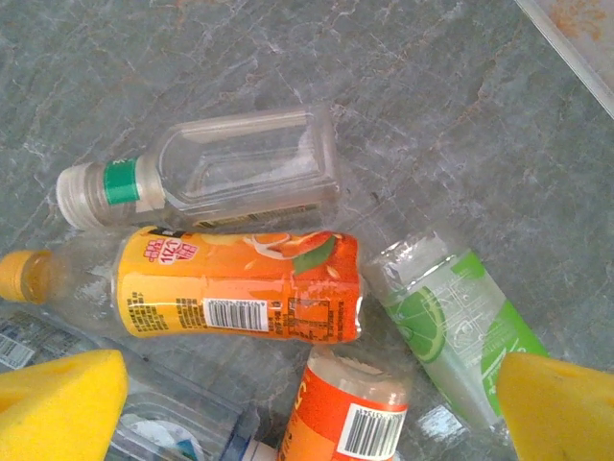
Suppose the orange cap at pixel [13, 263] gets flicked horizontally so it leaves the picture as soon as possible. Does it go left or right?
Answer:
left
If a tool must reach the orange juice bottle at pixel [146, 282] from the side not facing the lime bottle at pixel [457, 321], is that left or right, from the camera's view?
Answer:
left
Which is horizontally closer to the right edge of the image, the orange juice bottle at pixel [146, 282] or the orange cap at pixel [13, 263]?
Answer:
the orange juice bottle
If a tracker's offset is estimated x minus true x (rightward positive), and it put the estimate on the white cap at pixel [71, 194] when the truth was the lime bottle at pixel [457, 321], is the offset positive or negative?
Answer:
negative
